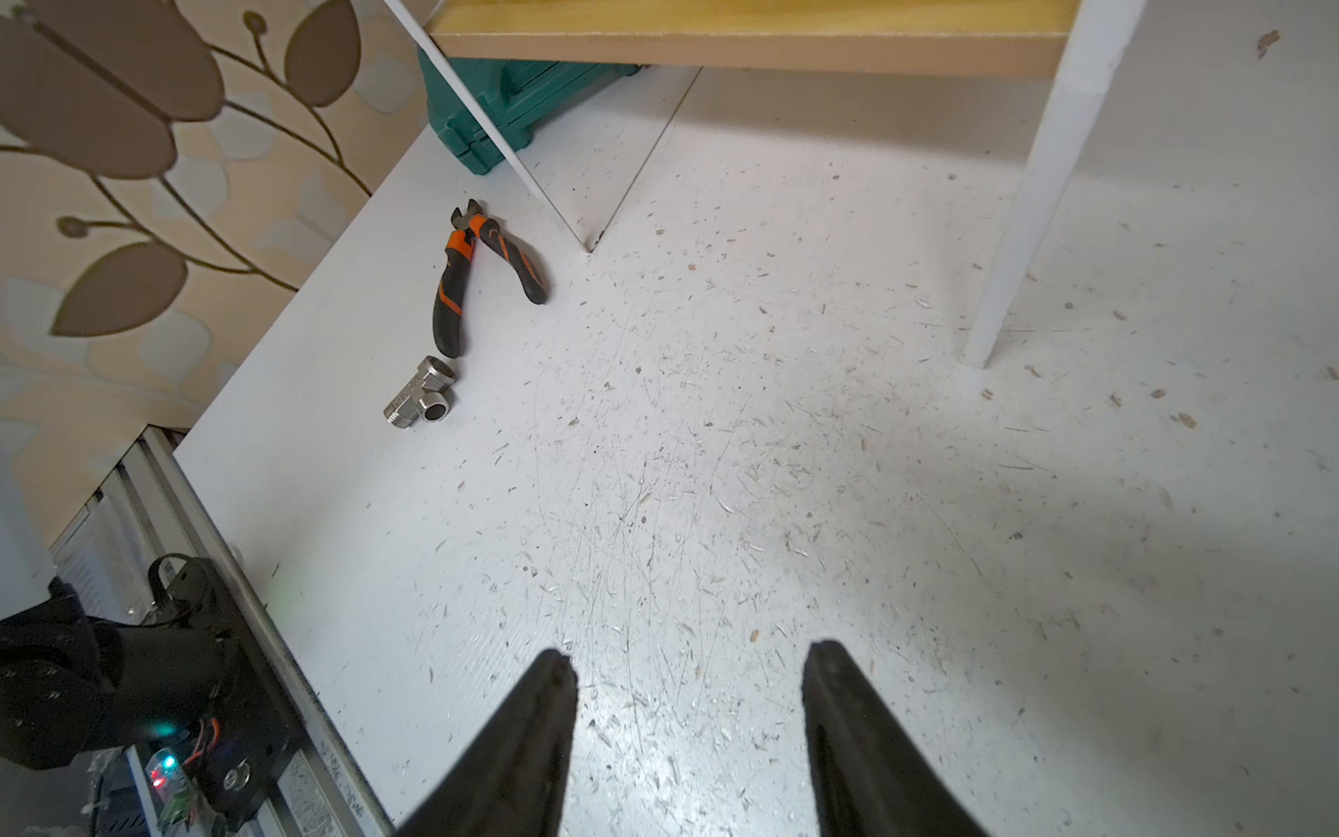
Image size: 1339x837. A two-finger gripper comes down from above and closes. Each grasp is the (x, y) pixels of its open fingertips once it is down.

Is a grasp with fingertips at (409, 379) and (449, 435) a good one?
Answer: Yes

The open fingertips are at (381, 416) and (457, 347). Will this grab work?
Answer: No

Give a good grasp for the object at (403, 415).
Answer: [[390, 442], [469, 370]]

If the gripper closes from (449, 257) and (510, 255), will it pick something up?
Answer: No

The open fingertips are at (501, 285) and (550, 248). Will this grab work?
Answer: No

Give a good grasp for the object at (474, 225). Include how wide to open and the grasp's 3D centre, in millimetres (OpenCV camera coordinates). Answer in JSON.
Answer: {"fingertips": [[484, 266], [500, 214]], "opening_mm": 53, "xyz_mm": [-165, -139, 411]}

